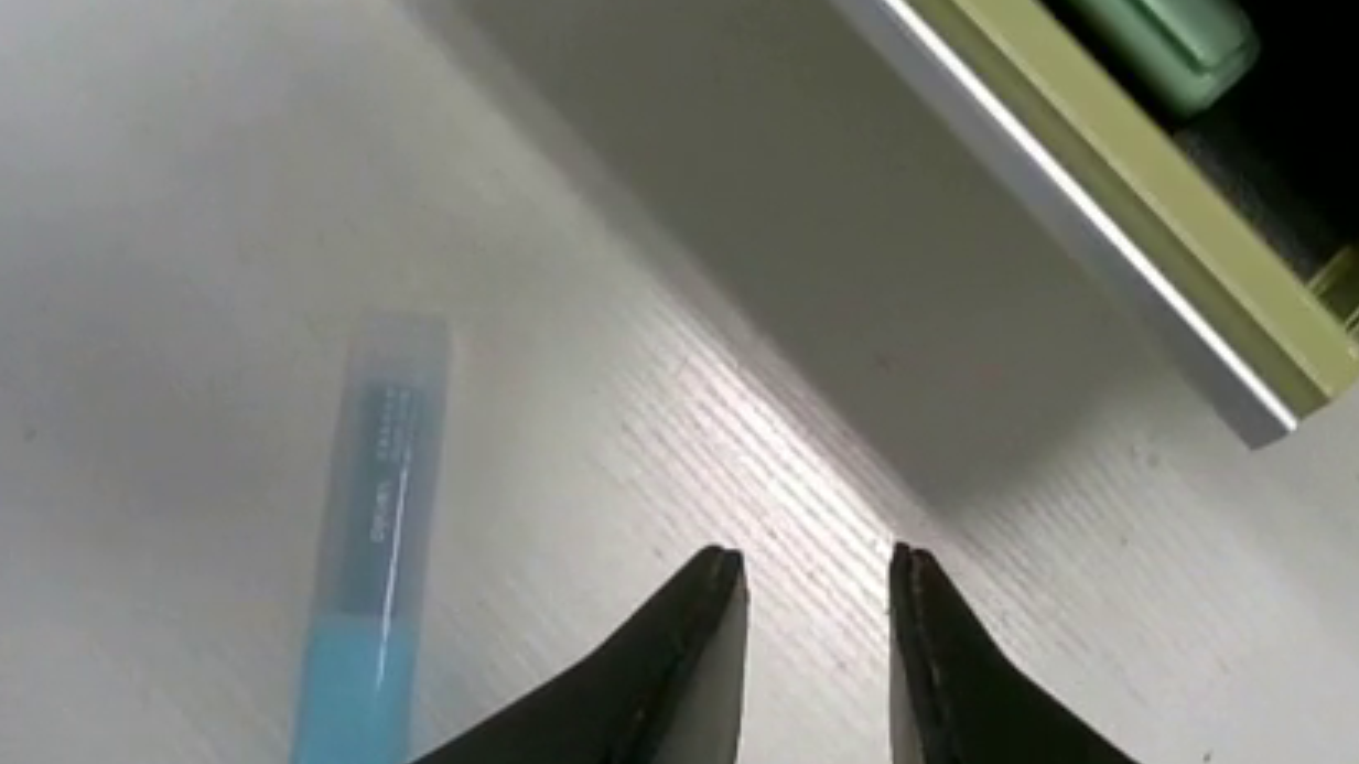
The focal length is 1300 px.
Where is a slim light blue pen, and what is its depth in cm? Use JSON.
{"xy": [352, 689], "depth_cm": 29.4}
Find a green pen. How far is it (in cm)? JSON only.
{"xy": [1158, 11], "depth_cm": 24.9}
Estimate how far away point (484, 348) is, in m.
0.319
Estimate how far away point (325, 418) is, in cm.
31.1
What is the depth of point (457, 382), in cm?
31.6
